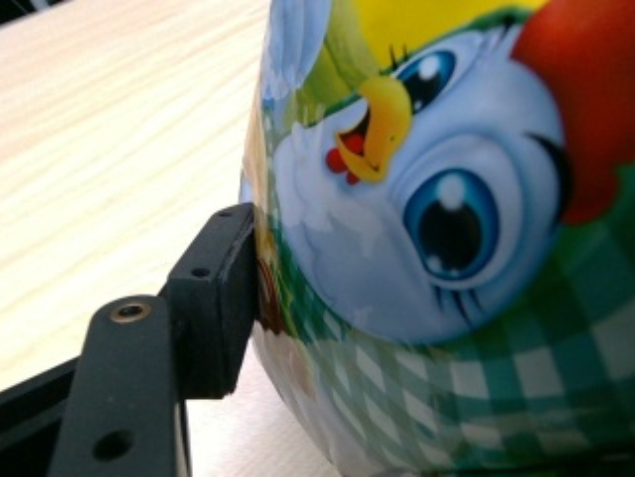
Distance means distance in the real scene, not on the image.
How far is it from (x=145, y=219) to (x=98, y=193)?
0.041 meters

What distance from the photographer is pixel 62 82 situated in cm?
32.7

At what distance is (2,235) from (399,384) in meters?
0.248

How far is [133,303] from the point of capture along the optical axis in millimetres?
78

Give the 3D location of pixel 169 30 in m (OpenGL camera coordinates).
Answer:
(-0.120, 0.169, -0.355)

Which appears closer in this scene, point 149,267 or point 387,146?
point 387,146

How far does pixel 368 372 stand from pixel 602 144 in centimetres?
4.8

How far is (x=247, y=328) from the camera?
94mm

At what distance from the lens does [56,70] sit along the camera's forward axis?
13.36 inches

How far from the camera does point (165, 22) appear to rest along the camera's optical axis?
0.365 meters

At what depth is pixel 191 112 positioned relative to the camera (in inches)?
11.10

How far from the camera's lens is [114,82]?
317 millimetres

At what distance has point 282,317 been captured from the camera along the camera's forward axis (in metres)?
0.088

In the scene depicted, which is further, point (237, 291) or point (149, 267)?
point (149, 267)

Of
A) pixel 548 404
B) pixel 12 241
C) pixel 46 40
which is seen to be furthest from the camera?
pixel 46 40

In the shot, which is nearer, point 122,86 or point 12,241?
point 12,241

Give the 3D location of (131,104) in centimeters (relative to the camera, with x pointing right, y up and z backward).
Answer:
(-12.5, 9.0, -29.6)

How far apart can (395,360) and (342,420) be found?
0.023 metres

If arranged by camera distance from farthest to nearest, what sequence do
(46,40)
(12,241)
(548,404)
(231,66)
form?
(46,40)
(231,66)
(12,241)
(548,404)

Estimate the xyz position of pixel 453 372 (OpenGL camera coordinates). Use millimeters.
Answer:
(19, -19, -60)

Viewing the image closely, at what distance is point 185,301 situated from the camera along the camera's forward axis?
0.260 ft

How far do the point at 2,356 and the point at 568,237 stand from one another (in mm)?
223

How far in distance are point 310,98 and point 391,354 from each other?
0.043 metres
